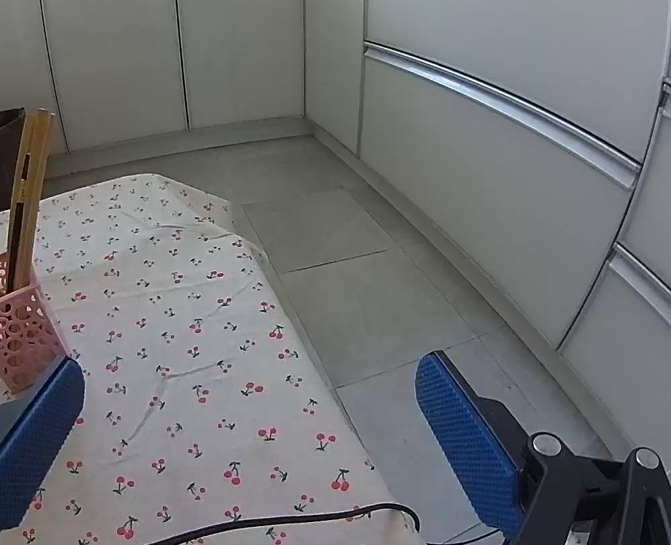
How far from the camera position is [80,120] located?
3.338 ft

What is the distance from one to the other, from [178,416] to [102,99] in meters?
1.109

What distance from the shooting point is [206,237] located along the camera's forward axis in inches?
18.86

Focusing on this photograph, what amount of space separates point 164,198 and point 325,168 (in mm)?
767

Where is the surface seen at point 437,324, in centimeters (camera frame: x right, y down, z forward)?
(19.4, 9.8, 76.0)

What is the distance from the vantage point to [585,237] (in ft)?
1.695

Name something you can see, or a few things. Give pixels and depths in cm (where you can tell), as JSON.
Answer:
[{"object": "black cable", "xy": [192, 536]}, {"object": "holder", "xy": [13, 322], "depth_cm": 24.6}, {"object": "tiled floor", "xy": [359, 270], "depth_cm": 86.8}]

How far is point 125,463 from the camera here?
25.2 centimetres

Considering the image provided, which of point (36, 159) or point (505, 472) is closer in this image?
point (505, 472)

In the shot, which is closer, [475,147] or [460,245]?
[475,147]

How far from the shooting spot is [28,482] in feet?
0.205

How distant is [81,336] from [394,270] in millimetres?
651

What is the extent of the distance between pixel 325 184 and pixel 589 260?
2.563 ft

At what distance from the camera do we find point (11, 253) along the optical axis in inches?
10.22

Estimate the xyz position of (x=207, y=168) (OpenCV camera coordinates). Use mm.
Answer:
(-382, -316, 1186)

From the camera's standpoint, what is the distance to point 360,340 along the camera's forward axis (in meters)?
0.718

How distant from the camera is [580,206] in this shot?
20.11 inches

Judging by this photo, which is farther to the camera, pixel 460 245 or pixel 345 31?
pixel 345 31
